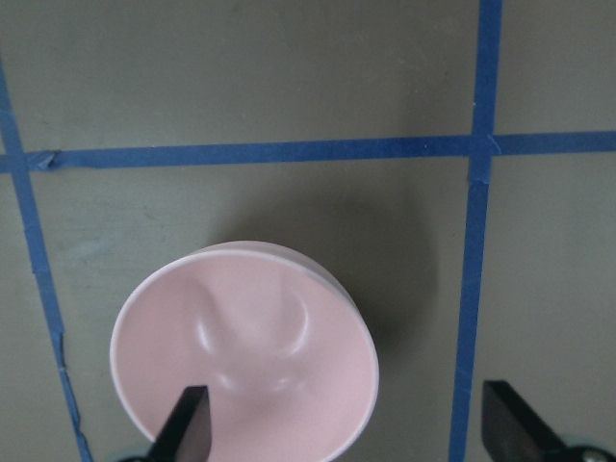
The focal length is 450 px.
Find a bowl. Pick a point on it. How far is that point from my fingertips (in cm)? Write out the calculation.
Where the fingertips would meet: pixel (343, 393), depth ≈ 16.0 cm
Bowl: pixel (246, 320), depth ≈ 24.2 cm
Ahead = object depth - fingertip depth = 24.2 - 16.0 = 8.2 cm
Right of the fingertips ≈ -4.6 cm
Down from the fingertips ≈ -1.0 cm
Total distance = sqrt(ahead^2 + right^2 + down^2) = sqrt(8.2^2 + (-4.6)^2 + (-1.0)^2) = 9.5 cm
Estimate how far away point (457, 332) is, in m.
0.241
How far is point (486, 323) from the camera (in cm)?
23.8
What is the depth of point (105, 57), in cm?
20.9
